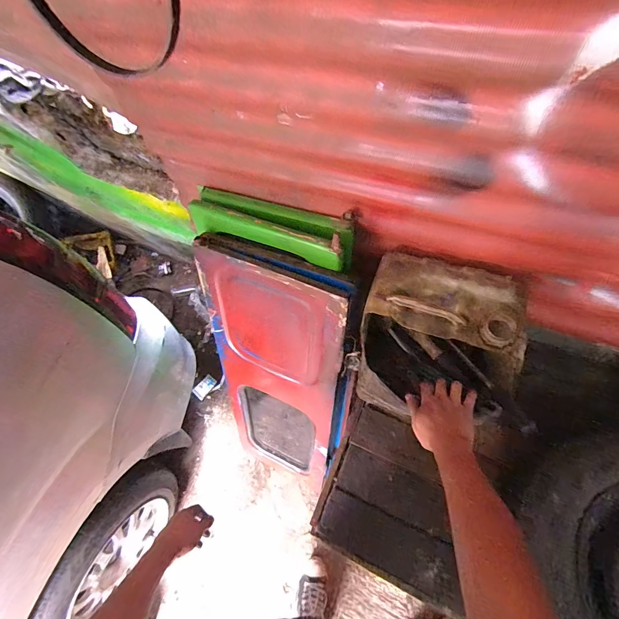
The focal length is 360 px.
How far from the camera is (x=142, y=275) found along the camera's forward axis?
1.940 meters

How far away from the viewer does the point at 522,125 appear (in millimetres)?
437

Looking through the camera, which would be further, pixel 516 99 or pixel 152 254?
pixel 152 254

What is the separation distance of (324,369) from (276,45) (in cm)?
59.5

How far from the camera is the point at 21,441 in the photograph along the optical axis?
29.50 inches

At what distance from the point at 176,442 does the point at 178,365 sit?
0.272m

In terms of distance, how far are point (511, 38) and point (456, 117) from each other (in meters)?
0.096

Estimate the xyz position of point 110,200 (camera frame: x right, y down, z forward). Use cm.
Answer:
(-87.1, -47.6, 155.5)

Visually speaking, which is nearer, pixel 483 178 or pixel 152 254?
pixel 483 178

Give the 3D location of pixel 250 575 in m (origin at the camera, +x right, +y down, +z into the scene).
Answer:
(-0.217, 0.986, 1.319)

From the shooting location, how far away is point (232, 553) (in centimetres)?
136.2

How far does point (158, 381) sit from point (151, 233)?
3.011 ft

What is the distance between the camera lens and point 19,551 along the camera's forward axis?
780 millimetres

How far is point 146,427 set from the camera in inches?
43.33

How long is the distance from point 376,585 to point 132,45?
154.7 centimetres

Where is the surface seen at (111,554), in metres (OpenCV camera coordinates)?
(-0.606, 0.748, 1.089)

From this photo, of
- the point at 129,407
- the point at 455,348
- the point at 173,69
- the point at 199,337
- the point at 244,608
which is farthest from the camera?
the point at 199,337

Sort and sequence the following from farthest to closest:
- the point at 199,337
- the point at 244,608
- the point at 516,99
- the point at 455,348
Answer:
the point at 199,337 > the point at 244,608 > the point at 455,348 > the point at 516,99

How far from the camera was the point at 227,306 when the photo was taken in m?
0.826

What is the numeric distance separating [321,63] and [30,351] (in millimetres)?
759

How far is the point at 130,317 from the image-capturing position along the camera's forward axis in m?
0.975

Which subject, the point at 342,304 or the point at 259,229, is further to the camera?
the point at 259,229

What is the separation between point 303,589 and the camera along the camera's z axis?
115.0 cm
